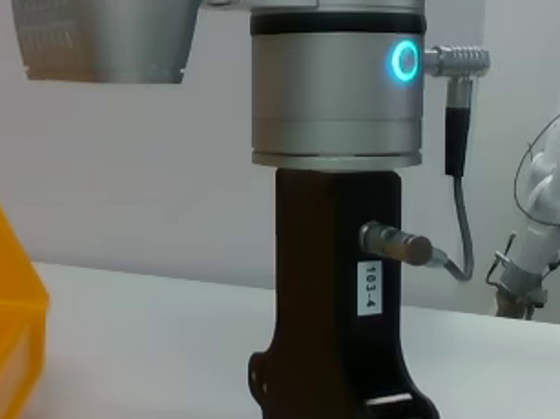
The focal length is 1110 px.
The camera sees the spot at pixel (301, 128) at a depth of 34.1 cm.
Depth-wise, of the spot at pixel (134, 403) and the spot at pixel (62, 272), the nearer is the spot at pixel (134, 403).
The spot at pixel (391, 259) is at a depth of 35.7 cm.
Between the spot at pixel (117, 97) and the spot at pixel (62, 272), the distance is 13.7 cm.
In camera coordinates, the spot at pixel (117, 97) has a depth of 82.4 cm.
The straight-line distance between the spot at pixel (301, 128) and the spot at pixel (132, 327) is 40.0 cm.
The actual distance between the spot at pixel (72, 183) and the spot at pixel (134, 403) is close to 29.7 cm.
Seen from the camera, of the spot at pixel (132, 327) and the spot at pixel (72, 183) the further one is the spot at pixel (72, 183).
